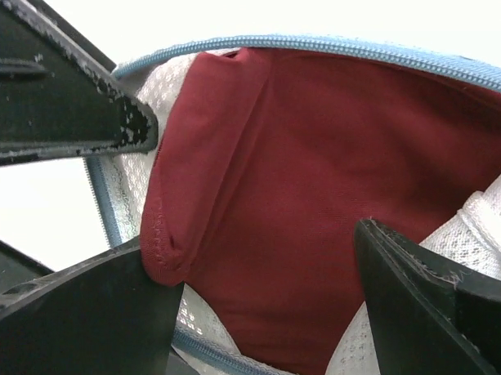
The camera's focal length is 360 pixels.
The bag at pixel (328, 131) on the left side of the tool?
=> No
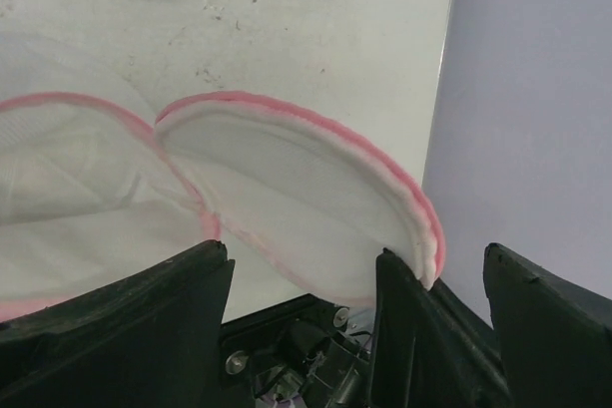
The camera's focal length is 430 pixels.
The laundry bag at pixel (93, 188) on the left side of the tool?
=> Yes
